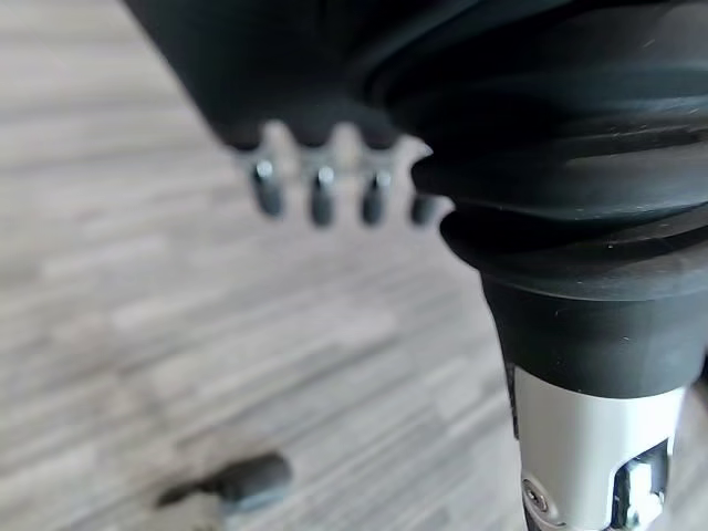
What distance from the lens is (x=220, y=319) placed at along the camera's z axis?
22.70 inches

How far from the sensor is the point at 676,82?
82 millimetres

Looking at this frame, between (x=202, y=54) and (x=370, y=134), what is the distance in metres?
0.053

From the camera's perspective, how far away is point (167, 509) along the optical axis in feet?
1.526

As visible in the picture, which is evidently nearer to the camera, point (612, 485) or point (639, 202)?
point (639, 202)

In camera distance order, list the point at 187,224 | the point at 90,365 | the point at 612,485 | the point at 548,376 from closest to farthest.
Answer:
1. the point at 548,376
2. the point at 612,485
3. the point at 90,365
4. the point at 187,224

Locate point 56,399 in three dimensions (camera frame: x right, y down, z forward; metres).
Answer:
(-0.409, 0.154, 0.464)

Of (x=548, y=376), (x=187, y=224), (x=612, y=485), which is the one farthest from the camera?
(x=187, y=224)

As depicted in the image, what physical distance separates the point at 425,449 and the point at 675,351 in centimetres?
59.6

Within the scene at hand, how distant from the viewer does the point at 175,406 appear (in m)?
0.511

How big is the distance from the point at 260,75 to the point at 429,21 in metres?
0.078

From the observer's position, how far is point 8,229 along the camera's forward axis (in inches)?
20.11

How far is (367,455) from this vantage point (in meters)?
0.591

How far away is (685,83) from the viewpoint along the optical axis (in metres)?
0.082

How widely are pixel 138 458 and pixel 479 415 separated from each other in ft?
1.937

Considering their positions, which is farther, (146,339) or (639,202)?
(146,339)

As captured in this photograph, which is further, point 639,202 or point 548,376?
point 548,376

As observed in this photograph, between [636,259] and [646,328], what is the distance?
0.088ft

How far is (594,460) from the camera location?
14.2 cm

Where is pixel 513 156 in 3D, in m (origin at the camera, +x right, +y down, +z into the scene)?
(0.030, -0.026, 0.069)

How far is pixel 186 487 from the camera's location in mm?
482

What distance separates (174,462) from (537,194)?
57.8 cm

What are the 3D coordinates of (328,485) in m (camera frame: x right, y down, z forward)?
(-0.054, 0.318, 0.553)
